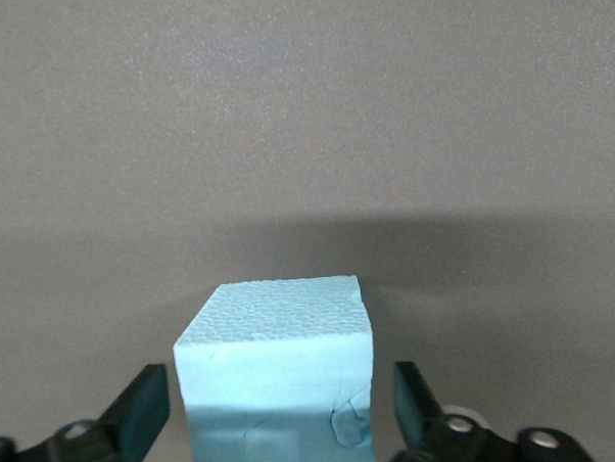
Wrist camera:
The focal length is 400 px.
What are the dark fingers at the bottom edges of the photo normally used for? They are used for grasping and holding objects.
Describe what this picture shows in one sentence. A light blue block with a textured top sits on a plain grey surface between two dark gripper fingers.
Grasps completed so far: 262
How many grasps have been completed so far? 262 grasps
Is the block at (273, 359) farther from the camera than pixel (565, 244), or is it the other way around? pixel (565, 244)
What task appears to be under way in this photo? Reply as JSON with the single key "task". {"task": "gripping or releasing an object"}
